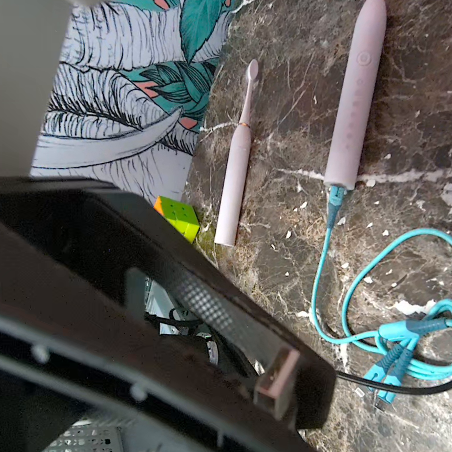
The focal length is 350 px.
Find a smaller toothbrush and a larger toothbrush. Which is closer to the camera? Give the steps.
Smaller toothbrush: pixel (235, 168), depth: about 40.3 cm
Larger toothbrush: pixel (359, 75), depth: about 26.2 cm
Compare the depths: 26.2 < 40.3
Closer: larger toothbrush
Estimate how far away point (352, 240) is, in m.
0.27
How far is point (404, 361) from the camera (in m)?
0.21
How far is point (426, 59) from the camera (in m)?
0.24
